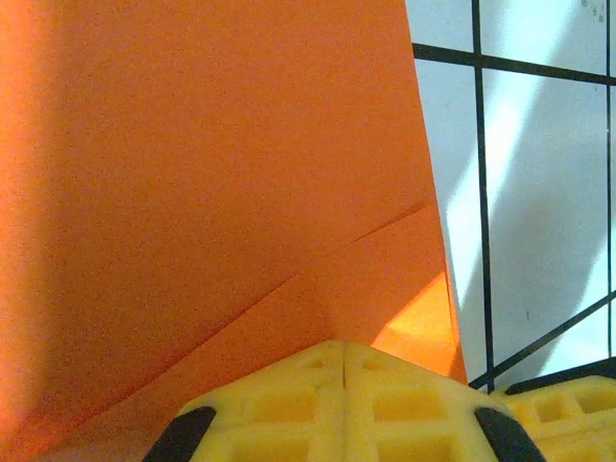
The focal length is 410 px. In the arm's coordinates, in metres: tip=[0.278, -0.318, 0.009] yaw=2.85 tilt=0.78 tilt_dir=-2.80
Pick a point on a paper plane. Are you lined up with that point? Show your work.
Paper plane: pixel (209, 148)
Spot straight below the gripper: (337, 363)
Error right in the picture ~ -0.030 m
Error up in the picture ~ 0.046 m
Picture right, in the arm's axes = (cos(yaw), sin(yaw)) = (cos(2.85), sin(2.85)) = (-0.958, 0.287)
Picture up, in the arm's axes = (-sin(yaw), cos(yaw)) = (-0.287, -0.958)
Move = error right * picture right + error up * picture up = -0.030 * (-0.958, 0.287) + 0.046 * (-0.287, -0.958) = (0.016, -0.053) m
Goal = tip + move = (0.278, -0.318) + (0.016, -0.053) = (0.294, -0.371) m
Distance to move = sqrt(0.016**2 + (-0.053)**2) = 0.055 m
Lined up (within 0.02 m)? 0.055 >= 0.02, so no
